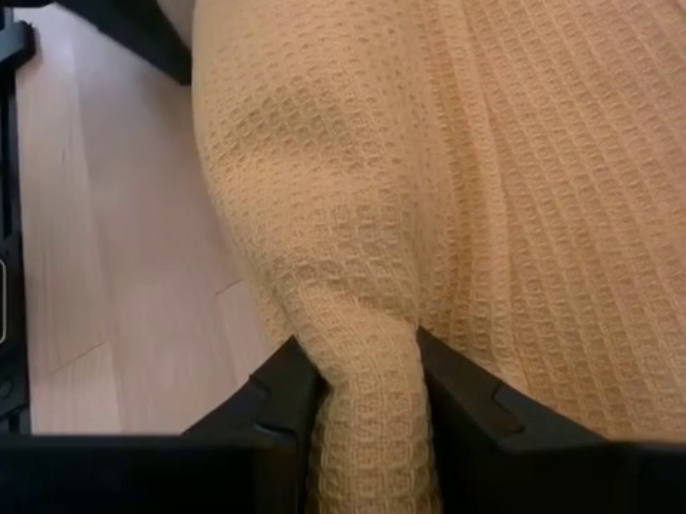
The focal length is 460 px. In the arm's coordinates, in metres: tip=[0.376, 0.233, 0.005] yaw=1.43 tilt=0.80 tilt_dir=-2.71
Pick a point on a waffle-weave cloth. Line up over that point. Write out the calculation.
Waffle-weave cloth: at (366, 384)
Where the gripper would land: (363, 338)
Gap right in the picture: about 0.012 m
Gap up in the picture: about -0.011 m
Picture right, in the arm's axes = (cos(yaw), sin(yaw)) = (cos(1.43), sin(1.43)) = (0.140, 0.990)
Picture up, in the arm's axes = (-sin(yaw), cos(yaw)) = (-0.990, 0.140)
Move = gap right * picture right + gap up * picture up = 0.012 * (0.140, 0.990) + (-0.011) * (-0.990, 0.140) = (0.013, 0.010) m
Target = tip + move = (0.376, 0.233) + (0.013, 0.010) = (0.389, 0.243) m
Length of the move = sqrt(0.013^2 + 0.010^2) = 0.016 m
Already lined up (within 0.02 m)? 0.016 < 0.02, so yes
